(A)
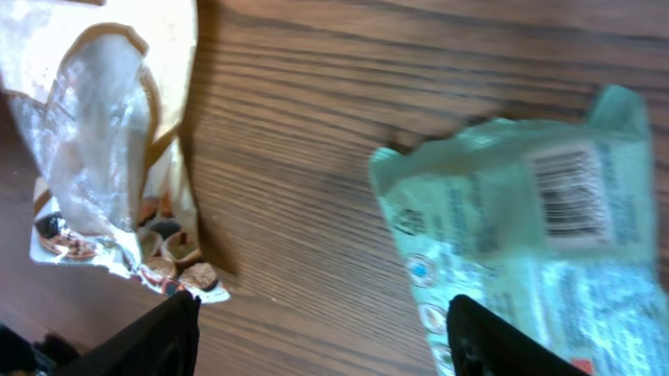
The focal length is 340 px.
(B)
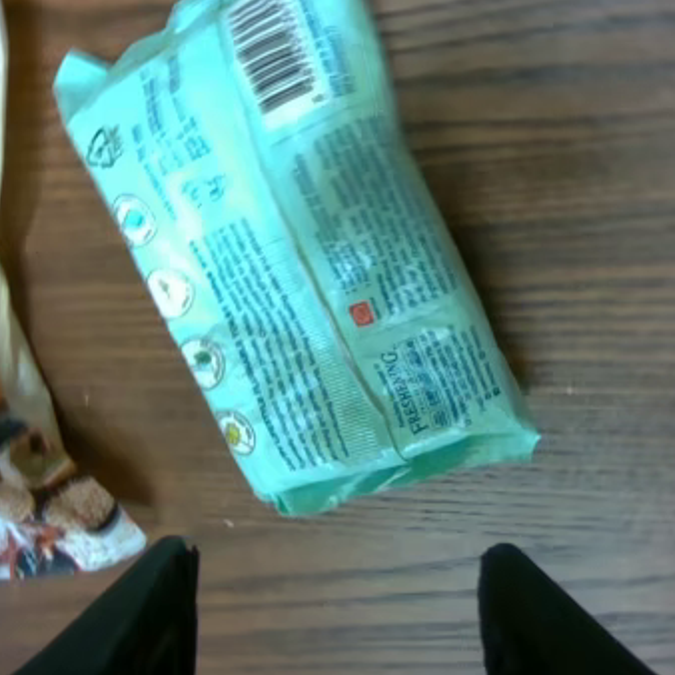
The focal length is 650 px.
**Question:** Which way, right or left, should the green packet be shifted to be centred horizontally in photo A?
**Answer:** Left

